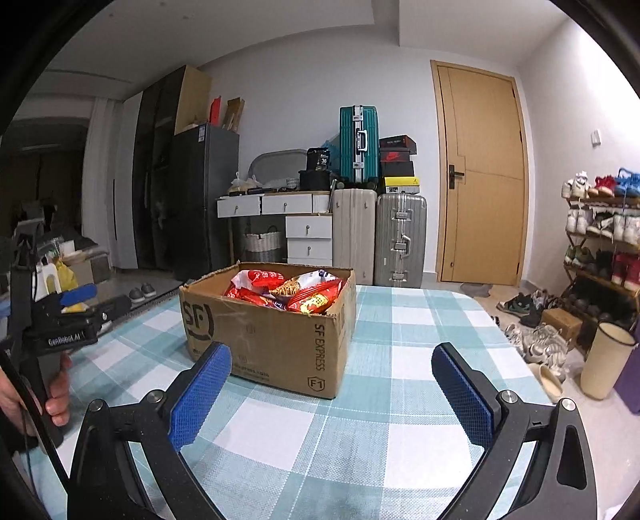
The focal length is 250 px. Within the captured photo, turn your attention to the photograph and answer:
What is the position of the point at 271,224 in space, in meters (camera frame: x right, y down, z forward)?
(-0.576, -0.510, 2.301)

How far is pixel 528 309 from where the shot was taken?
4.149 ft

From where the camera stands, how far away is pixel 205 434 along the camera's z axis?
0.176 metres

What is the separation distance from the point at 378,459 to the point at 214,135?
2390 mm

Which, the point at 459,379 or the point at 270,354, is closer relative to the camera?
the point at 459,379

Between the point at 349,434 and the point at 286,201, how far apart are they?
173.8cm

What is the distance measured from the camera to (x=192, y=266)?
2.058m

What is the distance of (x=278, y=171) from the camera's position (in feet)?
6.887

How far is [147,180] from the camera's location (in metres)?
2.005

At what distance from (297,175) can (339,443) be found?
219.2cm

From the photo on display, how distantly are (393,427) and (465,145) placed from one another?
235.7 centimetres

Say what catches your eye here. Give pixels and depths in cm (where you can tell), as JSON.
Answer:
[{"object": "full shoe rack", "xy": [603, 239]}, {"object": "fridge", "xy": [201, 199], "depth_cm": 183.3}, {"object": "wooden door", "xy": [482, 171], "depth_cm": 178.5}]

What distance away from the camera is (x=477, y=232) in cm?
195.1

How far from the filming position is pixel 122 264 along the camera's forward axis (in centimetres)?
239.0

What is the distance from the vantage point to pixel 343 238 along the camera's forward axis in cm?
172.7

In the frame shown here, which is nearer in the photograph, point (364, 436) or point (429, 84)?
point (364, 436)

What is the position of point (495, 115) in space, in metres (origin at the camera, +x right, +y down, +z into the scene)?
(1.588, -1.562, 1.577)
